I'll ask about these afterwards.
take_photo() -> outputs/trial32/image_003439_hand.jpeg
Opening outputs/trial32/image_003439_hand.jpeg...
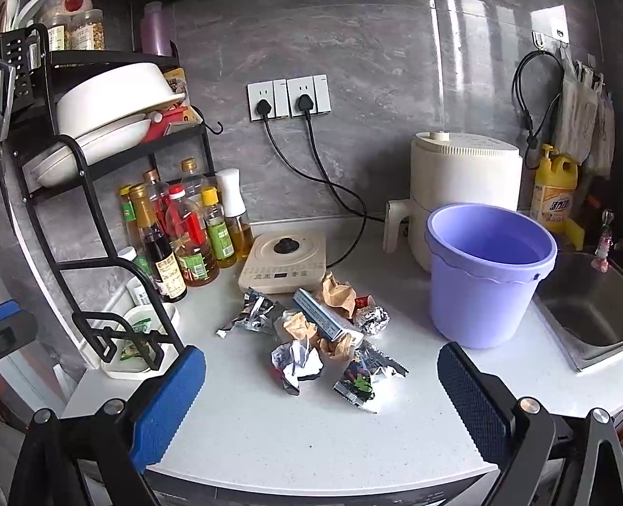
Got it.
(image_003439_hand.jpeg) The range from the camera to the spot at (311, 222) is 0.72 m.
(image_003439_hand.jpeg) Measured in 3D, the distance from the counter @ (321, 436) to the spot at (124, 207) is 0.54 m.
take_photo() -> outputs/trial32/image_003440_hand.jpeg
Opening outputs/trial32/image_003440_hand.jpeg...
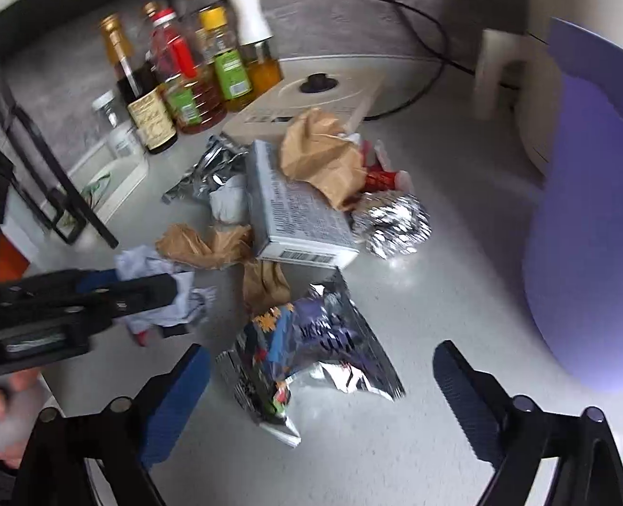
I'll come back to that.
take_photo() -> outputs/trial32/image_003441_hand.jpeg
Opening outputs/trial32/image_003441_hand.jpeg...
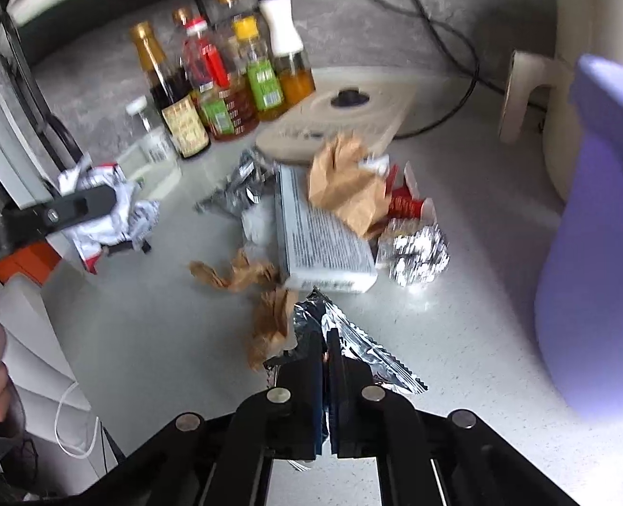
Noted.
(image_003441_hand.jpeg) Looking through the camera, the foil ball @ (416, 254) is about 0.18 m away.
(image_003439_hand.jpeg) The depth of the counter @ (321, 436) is 0.30 m.
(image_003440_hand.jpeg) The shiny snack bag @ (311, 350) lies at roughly 0.13 m from the camera.
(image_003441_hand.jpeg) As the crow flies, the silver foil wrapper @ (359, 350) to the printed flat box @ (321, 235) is 0.09 m.
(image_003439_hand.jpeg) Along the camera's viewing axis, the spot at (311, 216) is 0.72 m out.
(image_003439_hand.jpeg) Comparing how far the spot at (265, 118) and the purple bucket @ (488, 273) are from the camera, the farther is the spot at (265, 118).
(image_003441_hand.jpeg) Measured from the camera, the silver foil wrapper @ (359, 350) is 0.14 m away.
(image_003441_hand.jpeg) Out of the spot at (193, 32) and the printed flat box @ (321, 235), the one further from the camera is the spot at (193, 32).
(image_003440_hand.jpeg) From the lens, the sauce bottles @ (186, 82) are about 0.36 m away.
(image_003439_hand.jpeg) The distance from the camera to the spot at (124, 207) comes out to 0.50 m.
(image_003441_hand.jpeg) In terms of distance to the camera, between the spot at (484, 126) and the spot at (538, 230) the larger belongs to the spot at (484, 126).
